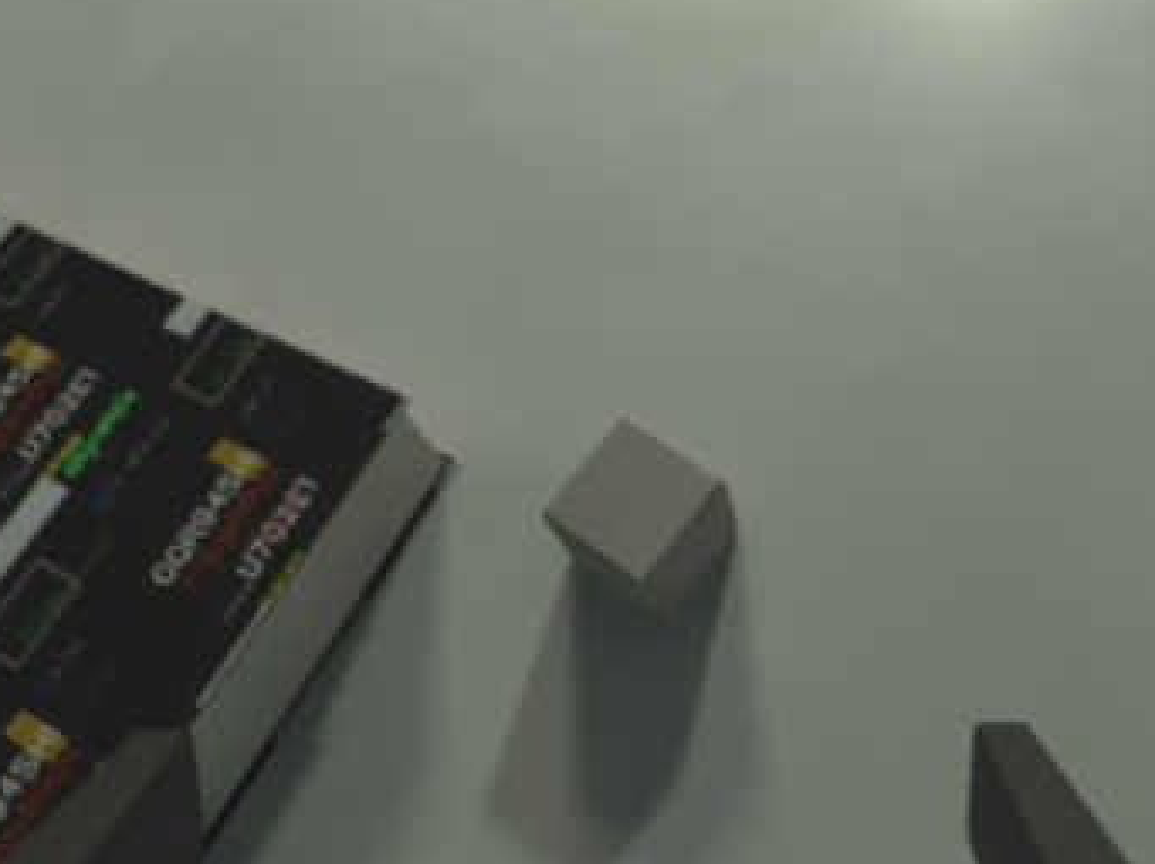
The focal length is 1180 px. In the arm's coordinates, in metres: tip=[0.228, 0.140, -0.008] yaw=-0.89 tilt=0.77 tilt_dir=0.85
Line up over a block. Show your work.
Block: at (641, 516)
Where the gripper would land if it went straight down: (674, 845)
Gap right in the picture ~ -0.002 m
Gap up in the picture ~ 0.050 m
Picture right, in the arm's axes = (cos(yaw), sin(yaw)) = (cos(-0.89), sin(-0.89)) = (0.629, -0.777)
Picture up, in the arm's axes = (-sin(yaw), cos(yaw)) = (0.777, 0.629)
Move = gap right * picture right + gap up * picture up = -0.002 * (0.629, -0.777) + 0.050 * (0.777, 0.629) = (0.038, 0.033) m
New position = tip + move = (0.228, 0.140) + (0.038, 0.033) = (0.266, 0.173) m
Distance to move = sqrt(0.038**2 + 0.033**2) = 0.050 m
Lined up already (within 0.02 m)? 0.050 >= 0.02, so no
